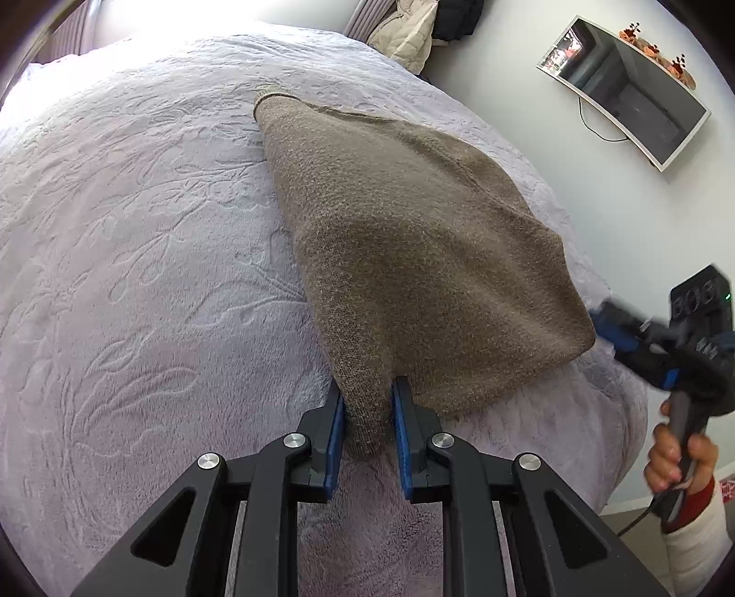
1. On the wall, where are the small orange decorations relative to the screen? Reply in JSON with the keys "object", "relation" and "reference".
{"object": "small orange decorations", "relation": "on top of", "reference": "wall-mounted screen"}
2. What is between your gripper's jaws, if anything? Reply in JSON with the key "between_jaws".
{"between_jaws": "edge of a brown cloth item"}
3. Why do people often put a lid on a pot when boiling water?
A lid traps heat, so the water boils faster.
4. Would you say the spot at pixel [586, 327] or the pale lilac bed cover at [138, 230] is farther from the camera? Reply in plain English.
The spot at pixel [586, 327].
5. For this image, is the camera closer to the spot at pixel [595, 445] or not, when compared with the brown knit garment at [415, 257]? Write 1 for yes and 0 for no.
0
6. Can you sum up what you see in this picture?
A folded brown cloth item lies on a pale embossed bed cover with a black gripper at its near end, while a hand holds another black device at the right and a screen hangs on the wall behind.
